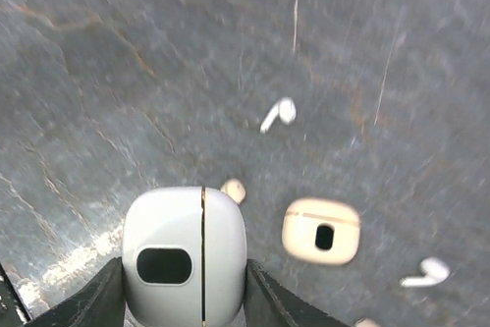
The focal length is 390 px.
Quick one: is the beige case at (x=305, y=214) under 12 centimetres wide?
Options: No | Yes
Yes
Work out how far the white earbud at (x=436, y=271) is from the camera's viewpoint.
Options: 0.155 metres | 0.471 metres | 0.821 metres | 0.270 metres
0.270 metres
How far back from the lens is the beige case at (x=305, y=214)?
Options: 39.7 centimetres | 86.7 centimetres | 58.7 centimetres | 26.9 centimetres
26.9 centimetres
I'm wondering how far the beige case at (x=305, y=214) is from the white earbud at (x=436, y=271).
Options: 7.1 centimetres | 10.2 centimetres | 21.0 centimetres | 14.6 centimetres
10.2 centimetres
